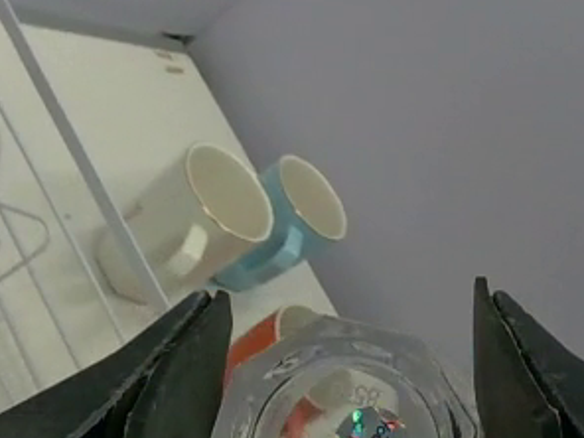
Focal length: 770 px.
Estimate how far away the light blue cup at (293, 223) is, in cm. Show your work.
True size ≈ 10.8 cm
Edges: (267, 282), (318, 171)
Size in pixels = √((318 − 267)² + (282 − 171)²) = 122 px
Distance = focal length × true size ÷ size in pixels = 770 × 10.8 ÷ 122 = 68.2 cm
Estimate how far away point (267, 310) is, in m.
0.703
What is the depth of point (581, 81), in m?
0.744
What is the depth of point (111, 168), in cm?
63.6
